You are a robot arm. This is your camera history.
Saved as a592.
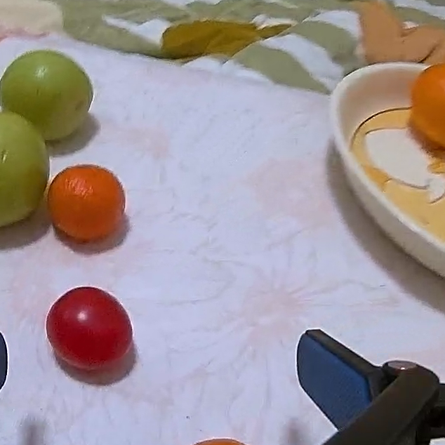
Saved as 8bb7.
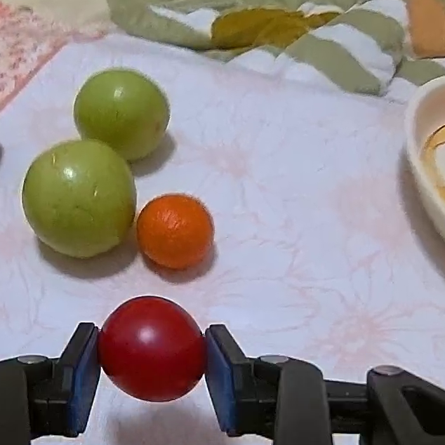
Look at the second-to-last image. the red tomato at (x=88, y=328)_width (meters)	0.03
